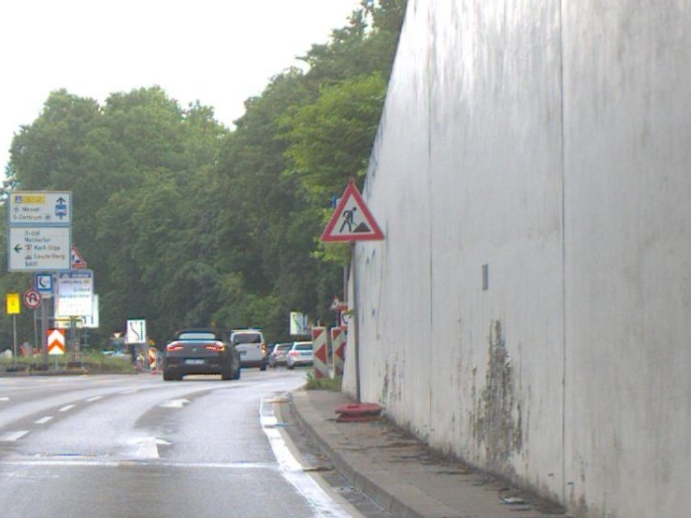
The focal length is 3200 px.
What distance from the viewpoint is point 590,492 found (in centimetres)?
2142

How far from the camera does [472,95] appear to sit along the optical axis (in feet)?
99.8

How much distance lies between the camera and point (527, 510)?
70.0ft

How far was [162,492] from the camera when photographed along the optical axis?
997 inches

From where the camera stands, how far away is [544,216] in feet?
79.8

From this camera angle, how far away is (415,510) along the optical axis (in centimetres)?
2346

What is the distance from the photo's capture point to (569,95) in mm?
22859

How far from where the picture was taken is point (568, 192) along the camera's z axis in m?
22.7

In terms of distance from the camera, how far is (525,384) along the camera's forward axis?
25.4 metres
